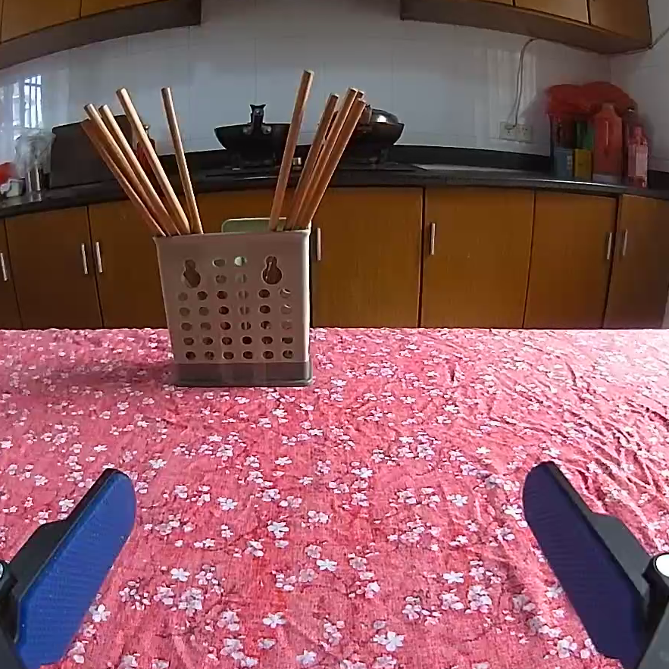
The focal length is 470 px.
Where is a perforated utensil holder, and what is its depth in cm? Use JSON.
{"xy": [236, 293], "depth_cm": 39.5}
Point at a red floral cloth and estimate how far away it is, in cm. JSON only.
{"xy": [329, 625], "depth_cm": 19.8}
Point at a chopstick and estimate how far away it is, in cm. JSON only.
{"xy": [286, 153], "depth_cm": 32.7}
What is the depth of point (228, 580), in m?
0.223
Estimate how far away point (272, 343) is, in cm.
41.7
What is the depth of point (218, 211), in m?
1.463
